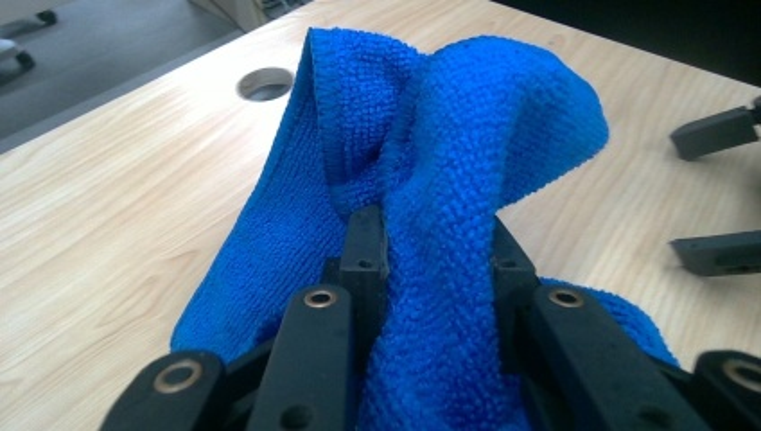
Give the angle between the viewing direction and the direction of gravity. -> about 37 deg
